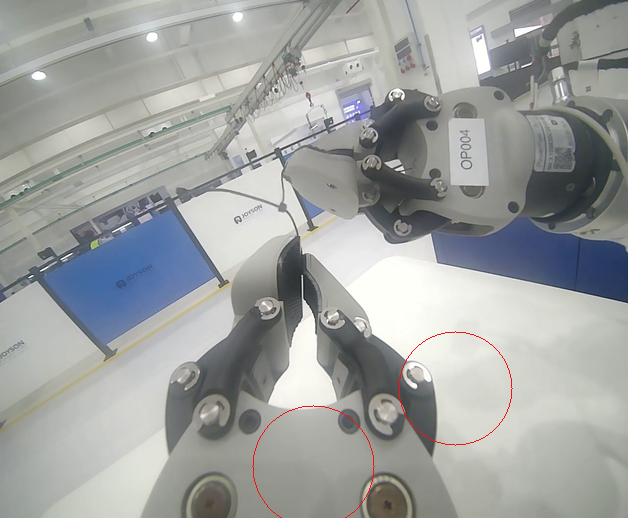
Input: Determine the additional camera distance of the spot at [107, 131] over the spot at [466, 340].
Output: 12.2 feet.
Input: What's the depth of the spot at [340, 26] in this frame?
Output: 14.3 feet.
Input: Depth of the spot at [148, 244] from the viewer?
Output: 8.5 feet.
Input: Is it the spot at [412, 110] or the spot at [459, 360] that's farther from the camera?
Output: The spot at [459, 360].
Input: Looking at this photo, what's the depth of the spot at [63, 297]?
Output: 7.5 feet.
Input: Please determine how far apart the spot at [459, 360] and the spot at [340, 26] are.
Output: 20.4 feet.
